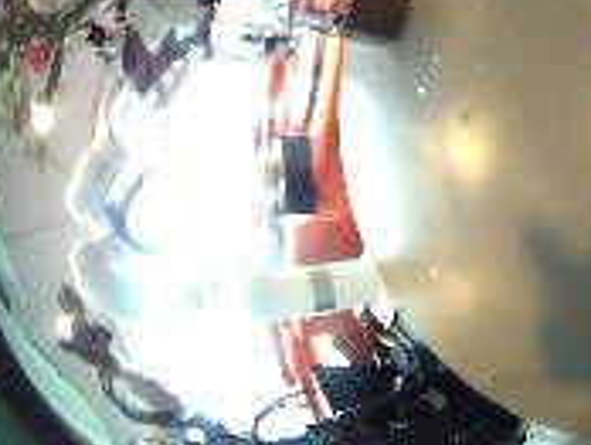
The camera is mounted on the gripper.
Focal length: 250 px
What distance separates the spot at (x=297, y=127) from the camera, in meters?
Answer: 2.308 meters
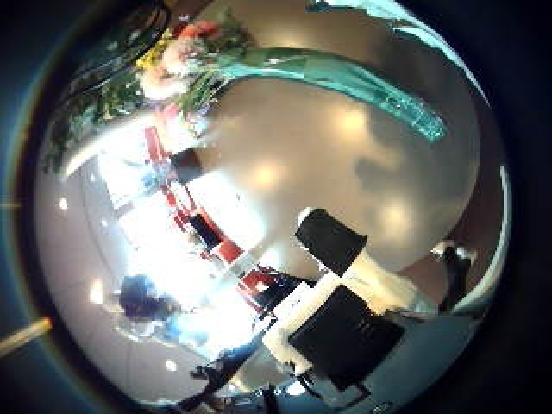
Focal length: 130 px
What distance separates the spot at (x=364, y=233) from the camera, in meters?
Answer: 0.177 meters
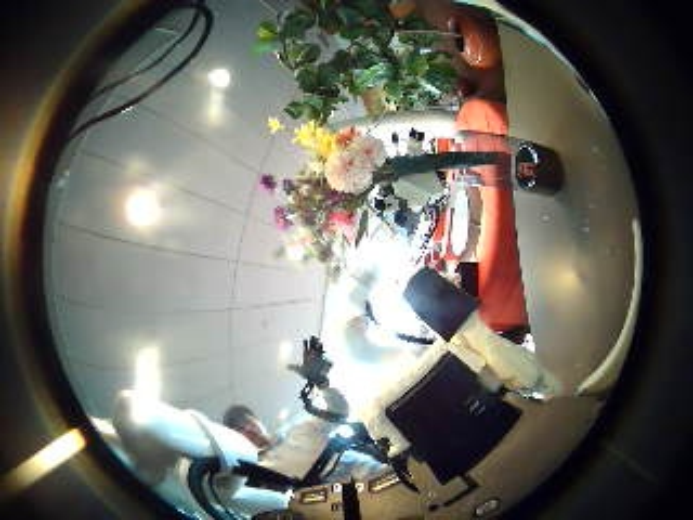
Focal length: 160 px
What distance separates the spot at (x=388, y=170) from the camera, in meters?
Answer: 0.289 meters
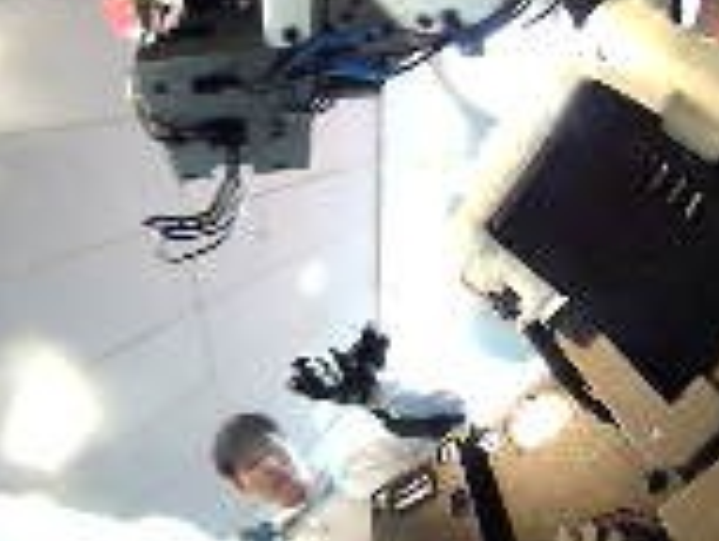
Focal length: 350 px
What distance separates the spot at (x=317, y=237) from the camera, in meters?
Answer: 3.034 meters
